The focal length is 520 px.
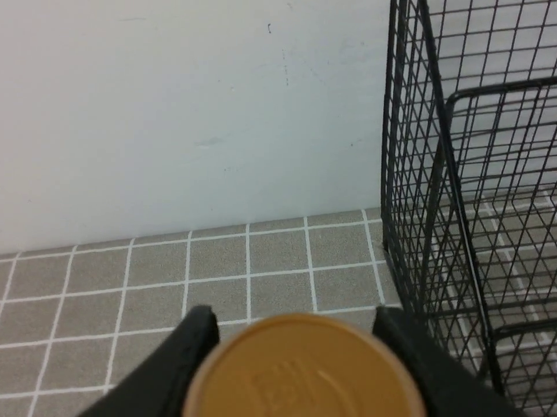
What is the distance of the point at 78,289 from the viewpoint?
424 millimetres

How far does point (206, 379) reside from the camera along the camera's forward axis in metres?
0.07

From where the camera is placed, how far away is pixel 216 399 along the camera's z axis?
70 millimetres

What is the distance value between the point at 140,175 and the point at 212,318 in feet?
1.04

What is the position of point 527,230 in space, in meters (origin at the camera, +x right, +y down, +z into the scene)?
(0.197, 0.017, 0.414)

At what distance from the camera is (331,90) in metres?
0.36

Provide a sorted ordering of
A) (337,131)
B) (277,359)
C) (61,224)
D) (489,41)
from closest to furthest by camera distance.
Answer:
(277,359) < (489,41) < (337,131) < (61,224)

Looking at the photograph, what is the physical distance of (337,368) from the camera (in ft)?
0.24

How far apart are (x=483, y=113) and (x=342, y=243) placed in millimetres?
145

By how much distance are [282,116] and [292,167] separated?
4.8cm

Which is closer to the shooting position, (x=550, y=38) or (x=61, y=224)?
(x=550, y=38)

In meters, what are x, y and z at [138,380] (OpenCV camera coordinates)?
(-0.022, 0.027, 0.083)

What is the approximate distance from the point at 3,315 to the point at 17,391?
7.3cm

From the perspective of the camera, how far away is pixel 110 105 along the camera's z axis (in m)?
0.36

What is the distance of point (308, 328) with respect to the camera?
76mm

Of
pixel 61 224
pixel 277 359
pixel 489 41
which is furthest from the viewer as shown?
pixel 61 224

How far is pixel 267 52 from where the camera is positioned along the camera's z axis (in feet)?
1.11

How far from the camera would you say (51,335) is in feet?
1.30

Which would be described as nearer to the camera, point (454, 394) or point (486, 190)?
point (454, 394)

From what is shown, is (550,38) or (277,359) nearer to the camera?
(277,359)

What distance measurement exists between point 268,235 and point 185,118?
0.12 m

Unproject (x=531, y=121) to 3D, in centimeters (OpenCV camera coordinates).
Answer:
(18.5, -6.4, 38.5)

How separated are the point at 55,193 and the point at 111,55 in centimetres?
13.6
